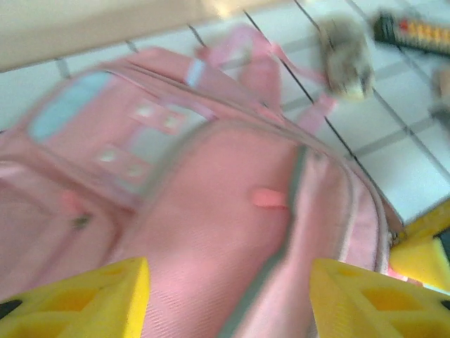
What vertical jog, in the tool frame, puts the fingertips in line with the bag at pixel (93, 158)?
Move the gripper 3.3 cm down.
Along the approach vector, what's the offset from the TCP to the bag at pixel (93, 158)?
Around 16.9 cm to go.
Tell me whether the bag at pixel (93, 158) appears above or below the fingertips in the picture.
The bag at pixel (93, 158) appears above the fingertips in the picture.
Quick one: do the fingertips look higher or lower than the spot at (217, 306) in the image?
The fingertips are higher in the image.
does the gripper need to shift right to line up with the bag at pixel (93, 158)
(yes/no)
No
